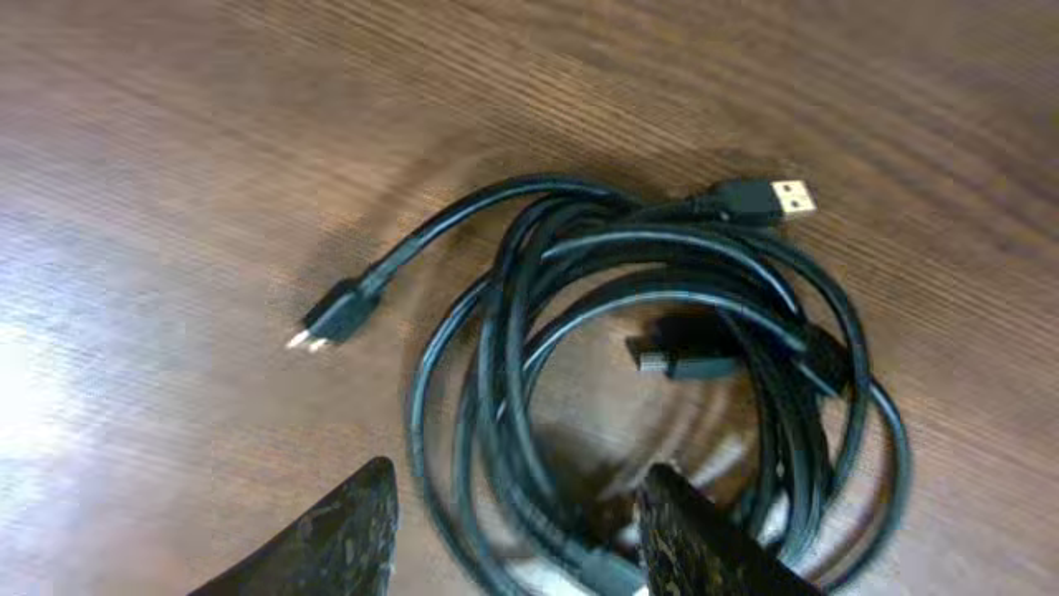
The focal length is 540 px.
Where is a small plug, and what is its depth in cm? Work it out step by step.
Location: (343, 308)
Edge pixels: (317, 302), (350, 335)
Apparent size = sqrt((350 - 317)**2 + (335 - 302)**2) = 47 px
True size ~ 1.4 cm
Distance = focal length * true size / apparent size = 540 * 1.4 / 47 = 16.1 cm
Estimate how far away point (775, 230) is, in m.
0.182
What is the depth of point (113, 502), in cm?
16.9
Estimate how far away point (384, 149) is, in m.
0.165
